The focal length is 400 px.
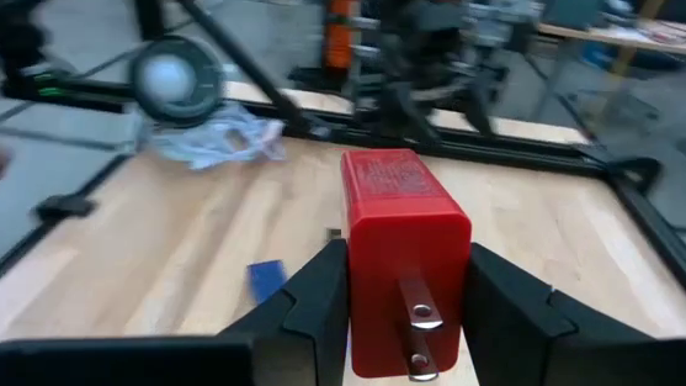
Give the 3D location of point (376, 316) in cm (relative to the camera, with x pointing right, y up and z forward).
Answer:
(0.8, -2.9, 9.3)

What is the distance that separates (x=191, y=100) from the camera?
0.513m

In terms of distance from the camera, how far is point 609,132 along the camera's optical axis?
8.759 feet

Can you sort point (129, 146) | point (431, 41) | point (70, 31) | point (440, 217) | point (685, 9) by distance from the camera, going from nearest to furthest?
point (440, 217) → point (431, 41) → point (129, 146) → point (685, 9) → point (70, 31)

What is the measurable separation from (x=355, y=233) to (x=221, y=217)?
0.430 metres

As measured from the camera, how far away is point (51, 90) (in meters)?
0.683

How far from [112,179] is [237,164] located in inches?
6.26

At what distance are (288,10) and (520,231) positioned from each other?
378.2 cm

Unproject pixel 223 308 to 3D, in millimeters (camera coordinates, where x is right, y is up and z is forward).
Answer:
(-114, -111, 386)

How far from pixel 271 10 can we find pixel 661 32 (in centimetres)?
316.6

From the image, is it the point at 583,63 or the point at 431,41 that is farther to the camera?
the point at 583,63

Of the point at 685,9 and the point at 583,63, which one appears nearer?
the point at 685,9

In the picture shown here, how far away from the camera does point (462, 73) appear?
430mm

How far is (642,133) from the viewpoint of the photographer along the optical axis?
2.723 meters

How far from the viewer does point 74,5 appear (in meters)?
3.465

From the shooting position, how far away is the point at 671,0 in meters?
2.336

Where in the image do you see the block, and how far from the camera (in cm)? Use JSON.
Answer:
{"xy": [397, 253], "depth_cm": 8.8}

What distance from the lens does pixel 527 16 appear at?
1.909 m
